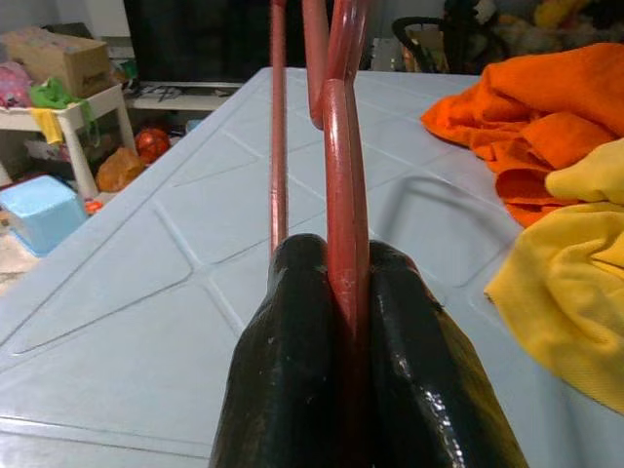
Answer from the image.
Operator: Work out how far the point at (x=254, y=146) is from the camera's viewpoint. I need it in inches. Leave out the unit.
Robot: 15.7
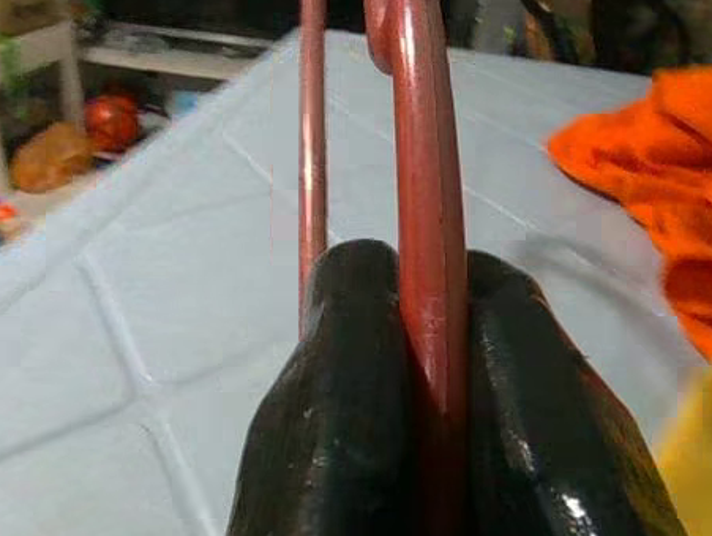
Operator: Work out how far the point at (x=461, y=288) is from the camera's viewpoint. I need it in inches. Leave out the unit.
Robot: 2.8
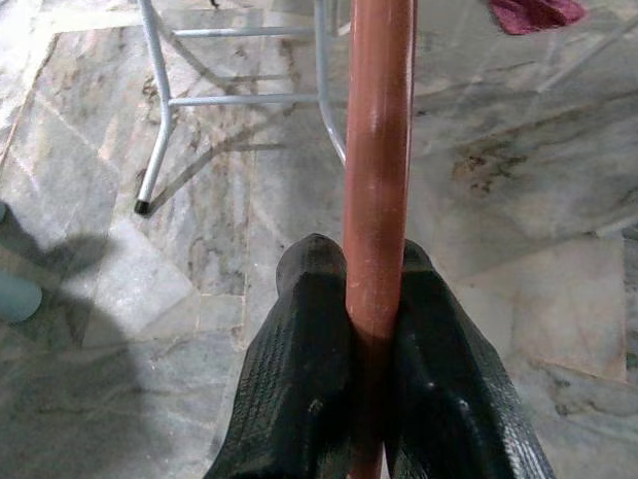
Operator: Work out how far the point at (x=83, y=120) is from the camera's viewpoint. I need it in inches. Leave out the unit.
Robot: 41.5
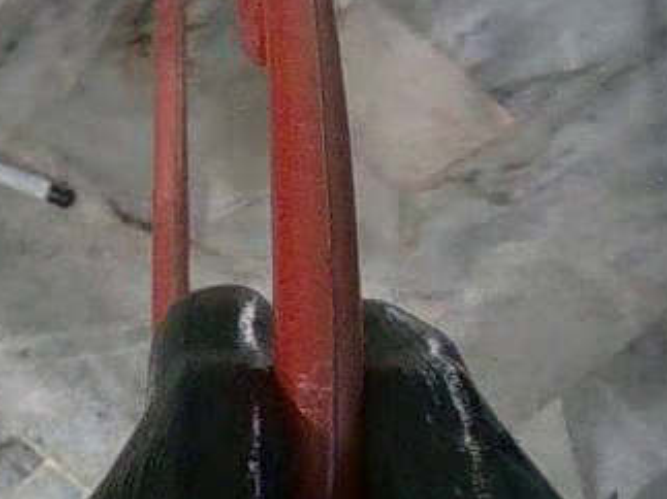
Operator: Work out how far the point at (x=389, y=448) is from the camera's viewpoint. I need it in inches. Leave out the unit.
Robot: 2.5
